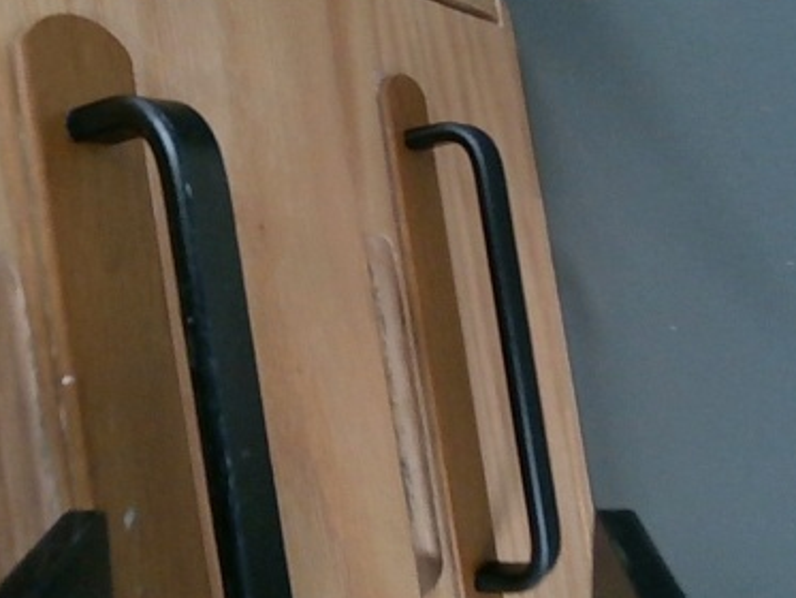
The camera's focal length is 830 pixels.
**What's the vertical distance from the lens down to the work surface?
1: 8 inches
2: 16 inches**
2

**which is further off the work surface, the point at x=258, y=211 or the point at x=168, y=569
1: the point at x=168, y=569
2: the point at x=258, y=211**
1

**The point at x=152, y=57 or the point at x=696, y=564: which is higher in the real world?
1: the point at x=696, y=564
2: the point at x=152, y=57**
2

